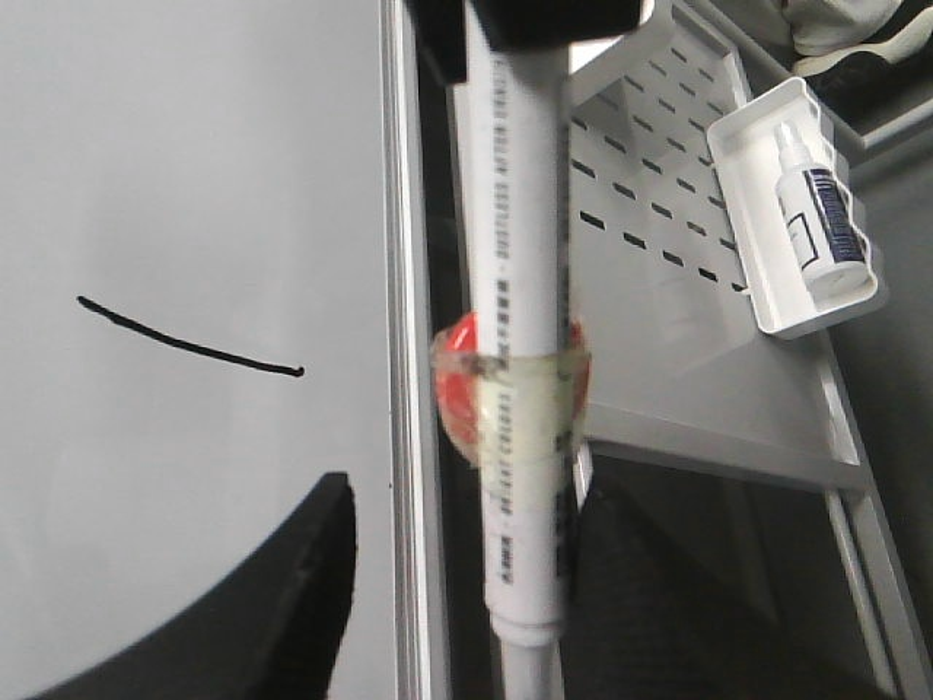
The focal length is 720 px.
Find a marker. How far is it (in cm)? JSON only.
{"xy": [518, 365], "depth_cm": 9.7}
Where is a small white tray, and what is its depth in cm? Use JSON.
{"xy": [825, 309], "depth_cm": 51.0}
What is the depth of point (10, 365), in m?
0.194
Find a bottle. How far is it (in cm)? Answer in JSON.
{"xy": [812, 213], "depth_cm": 50.6}
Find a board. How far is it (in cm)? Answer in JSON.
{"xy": [191, 175], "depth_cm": 25.2}
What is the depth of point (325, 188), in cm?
29.3
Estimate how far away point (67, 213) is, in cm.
21.9
